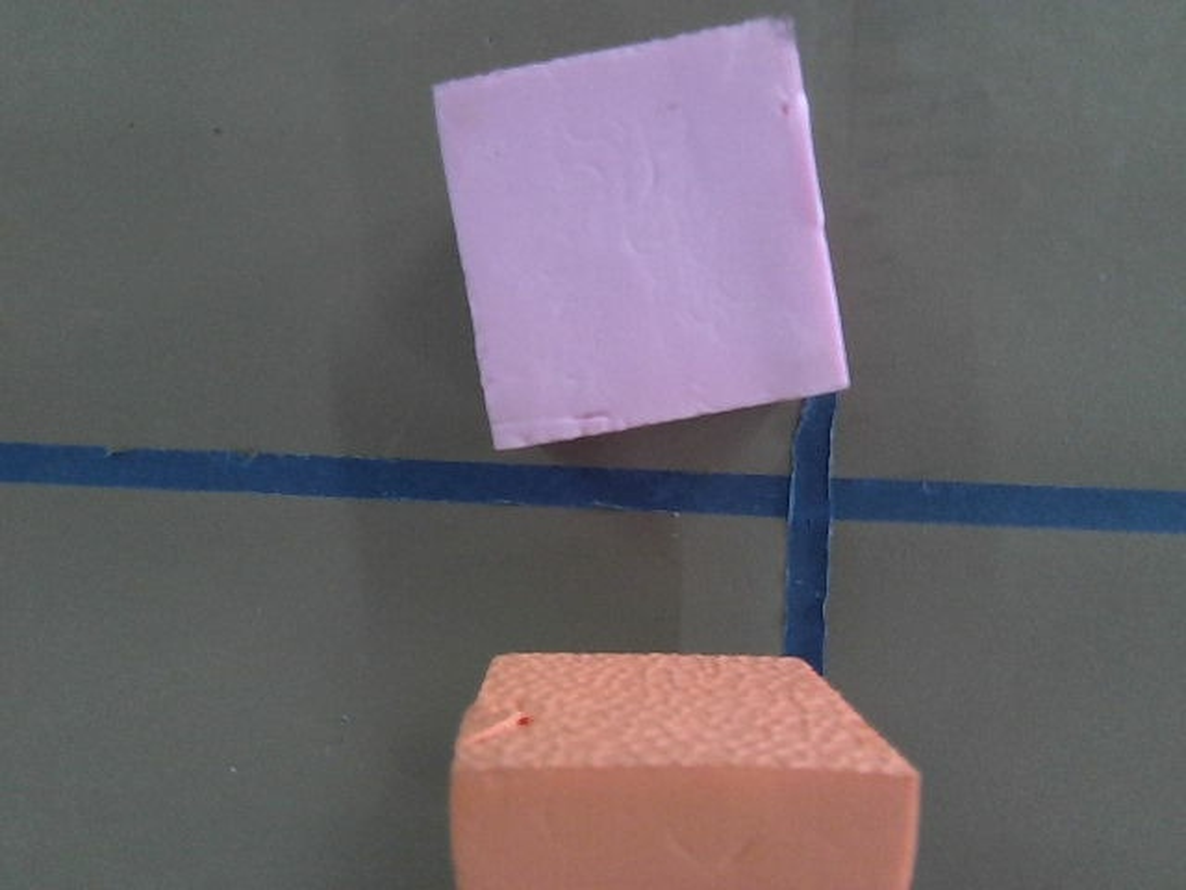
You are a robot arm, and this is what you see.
> What's the minimum gripper opening that fits around the pink block seen at (x=638, y=230)?
About 54 mm.
> Can you see whether the orange block seen at (x=688, y=781) or the pink block seen at (x=638, y=230) is farther from the camera?
The pink block.
